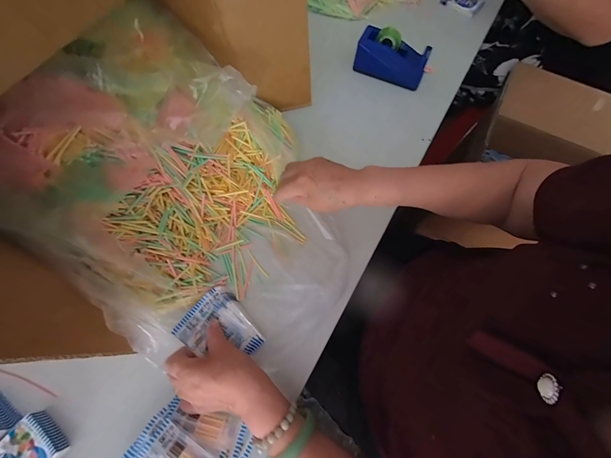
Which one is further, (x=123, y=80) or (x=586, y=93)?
(x=586, y=93)

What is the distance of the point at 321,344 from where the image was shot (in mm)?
392

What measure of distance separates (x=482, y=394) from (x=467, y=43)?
0.830m

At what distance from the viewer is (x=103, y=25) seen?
0.389 m

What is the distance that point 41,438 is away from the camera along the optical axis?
1.108 feet

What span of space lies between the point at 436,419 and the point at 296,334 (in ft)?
0.687

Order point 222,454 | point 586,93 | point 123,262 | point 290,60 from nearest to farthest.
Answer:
point 222,454, point 123,262, point 290,60, point 586,93

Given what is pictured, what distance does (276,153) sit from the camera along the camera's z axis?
464 mm

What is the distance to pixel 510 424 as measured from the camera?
19.7 centimetres

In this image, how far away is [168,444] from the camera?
0.318 m

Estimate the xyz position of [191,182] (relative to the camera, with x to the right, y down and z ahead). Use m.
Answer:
(-0.191, -0.078, 0.446)

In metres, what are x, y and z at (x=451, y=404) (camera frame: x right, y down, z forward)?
(0.128, 0.154, 0.232)

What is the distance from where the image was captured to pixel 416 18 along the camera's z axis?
700 millimetres

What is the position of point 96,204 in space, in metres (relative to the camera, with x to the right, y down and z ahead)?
(-0.302, -0.035, 0.384)

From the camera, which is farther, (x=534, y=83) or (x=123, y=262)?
(x=534, y=83)

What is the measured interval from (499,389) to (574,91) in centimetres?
80.9

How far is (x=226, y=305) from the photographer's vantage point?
0.406 m

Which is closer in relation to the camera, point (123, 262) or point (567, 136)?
point (123, 262)

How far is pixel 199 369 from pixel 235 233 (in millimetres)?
211

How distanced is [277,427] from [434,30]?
3.031ft

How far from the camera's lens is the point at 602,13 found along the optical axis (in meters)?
0.517

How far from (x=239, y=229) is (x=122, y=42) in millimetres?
328

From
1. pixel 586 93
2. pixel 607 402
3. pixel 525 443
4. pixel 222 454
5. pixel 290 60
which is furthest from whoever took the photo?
pixel 586 93
